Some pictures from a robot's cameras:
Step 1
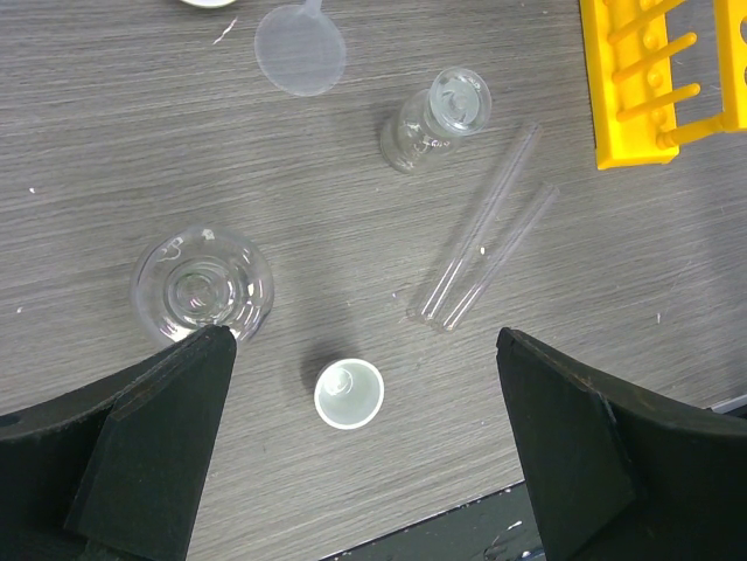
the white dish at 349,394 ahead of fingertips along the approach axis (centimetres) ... 5.7
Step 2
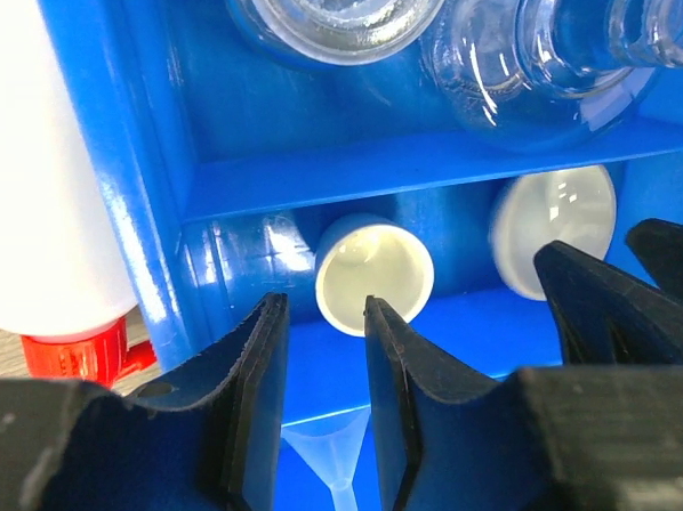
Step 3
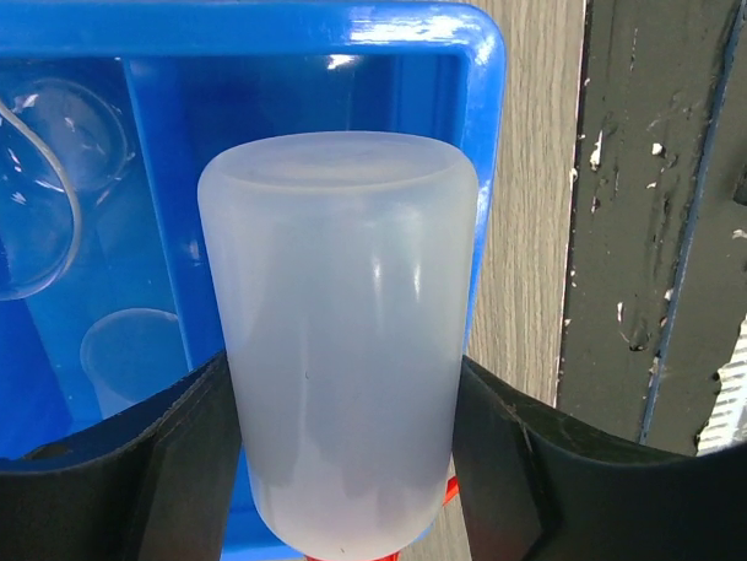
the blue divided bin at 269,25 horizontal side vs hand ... left
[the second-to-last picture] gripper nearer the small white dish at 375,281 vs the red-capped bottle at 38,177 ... small white dish
